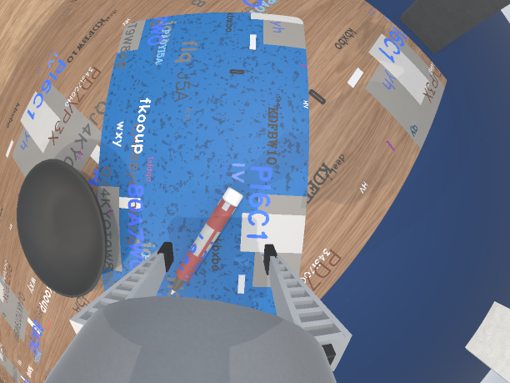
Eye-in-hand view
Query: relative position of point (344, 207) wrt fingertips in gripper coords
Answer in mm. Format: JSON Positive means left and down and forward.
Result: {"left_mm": -119, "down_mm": -14, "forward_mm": 58}
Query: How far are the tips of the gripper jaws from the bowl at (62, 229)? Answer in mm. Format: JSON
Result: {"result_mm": 201}
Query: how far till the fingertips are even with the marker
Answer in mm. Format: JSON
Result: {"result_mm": 42}
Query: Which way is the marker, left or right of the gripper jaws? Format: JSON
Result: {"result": "left"}
